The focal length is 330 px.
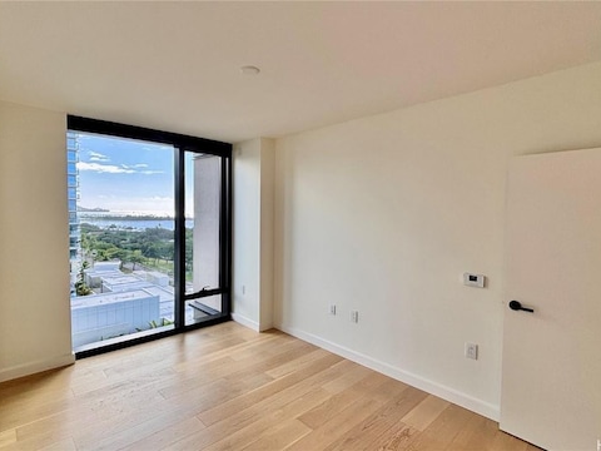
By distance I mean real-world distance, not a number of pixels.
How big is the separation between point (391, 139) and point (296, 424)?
2.45 m

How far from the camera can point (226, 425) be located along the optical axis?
226 centimetres

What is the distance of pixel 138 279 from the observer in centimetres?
386

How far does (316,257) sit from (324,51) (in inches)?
90.5

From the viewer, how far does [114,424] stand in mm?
2209

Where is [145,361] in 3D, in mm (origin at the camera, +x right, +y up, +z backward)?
(-1532, -1338, -3135)

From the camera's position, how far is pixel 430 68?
2.10 metres

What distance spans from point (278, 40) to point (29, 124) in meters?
2.47

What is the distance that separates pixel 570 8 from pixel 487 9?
0.36 meters

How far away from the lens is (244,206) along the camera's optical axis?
419 centimetres

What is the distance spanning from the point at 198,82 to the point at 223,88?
0.19m

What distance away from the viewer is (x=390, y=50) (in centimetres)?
186

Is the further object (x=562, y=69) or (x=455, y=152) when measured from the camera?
(x=455, y=152)

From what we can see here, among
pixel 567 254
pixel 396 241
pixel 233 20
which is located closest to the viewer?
pixel 233 20

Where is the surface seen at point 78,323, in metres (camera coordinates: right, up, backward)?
(-2.38, -1.05, -3.36)

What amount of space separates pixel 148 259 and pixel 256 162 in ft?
5.83

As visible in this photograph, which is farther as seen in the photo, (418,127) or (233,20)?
(418,127)

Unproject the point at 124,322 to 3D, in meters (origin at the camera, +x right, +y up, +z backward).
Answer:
(-2.09, -1.15, -3.75)

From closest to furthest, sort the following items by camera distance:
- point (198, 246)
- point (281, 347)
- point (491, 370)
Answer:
point (491, 370), point (281, 347), point (198, 246)

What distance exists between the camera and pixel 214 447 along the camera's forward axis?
2.04 m

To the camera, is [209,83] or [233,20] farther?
[209,83]

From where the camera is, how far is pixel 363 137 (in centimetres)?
321

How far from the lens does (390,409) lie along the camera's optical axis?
8.39 feet
